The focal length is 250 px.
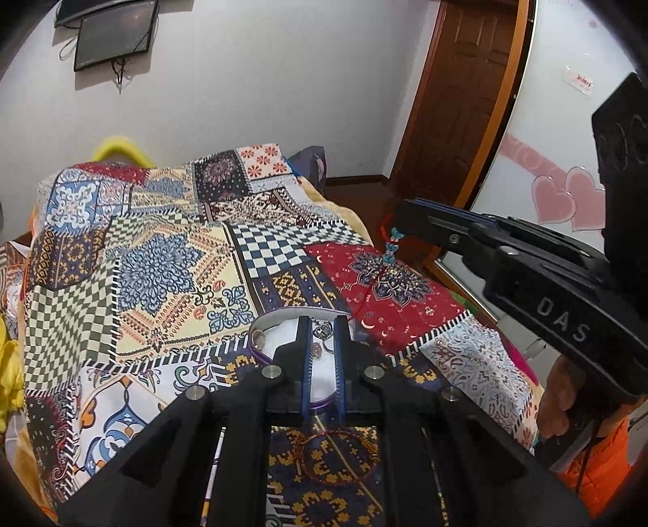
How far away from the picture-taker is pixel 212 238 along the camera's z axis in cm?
31.7

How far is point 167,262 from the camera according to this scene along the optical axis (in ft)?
0.876

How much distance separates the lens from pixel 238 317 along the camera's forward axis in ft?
0.817

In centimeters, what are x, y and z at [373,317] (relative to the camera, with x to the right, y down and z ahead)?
(5.4, 6.2, 26.9)

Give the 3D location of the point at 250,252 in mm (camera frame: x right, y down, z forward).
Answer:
(-96, -12, 315)

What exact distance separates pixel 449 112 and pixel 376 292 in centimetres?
179.7

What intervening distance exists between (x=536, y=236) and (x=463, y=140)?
176.7cm

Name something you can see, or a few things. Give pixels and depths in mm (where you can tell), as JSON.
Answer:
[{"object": "necklace", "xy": [391, 247]}, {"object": "wooden door", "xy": [457, 93], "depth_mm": 1293}, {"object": "round purple-rimmed jewelry box", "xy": [263, 324], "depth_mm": 222}, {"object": "red string bracelet", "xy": [335, 456]}, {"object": "patchwork bedspread", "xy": [161, 264], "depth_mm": 264}]

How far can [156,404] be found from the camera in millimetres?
157

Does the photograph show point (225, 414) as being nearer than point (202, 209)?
Yes

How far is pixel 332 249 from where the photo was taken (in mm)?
358

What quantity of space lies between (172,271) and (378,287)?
9.97 inches

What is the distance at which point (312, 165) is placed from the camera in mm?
1353

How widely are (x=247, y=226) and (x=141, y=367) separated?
25.2 centimetres

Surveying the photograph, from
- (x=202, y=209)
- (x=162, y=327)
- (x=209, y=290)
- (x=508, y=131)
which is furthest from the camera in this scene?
(x=508, y=131)

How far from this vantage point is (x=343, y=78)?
1282 mm

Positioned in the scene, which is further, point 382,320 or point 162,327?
point 382,320

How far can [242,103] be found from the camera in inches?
42.92
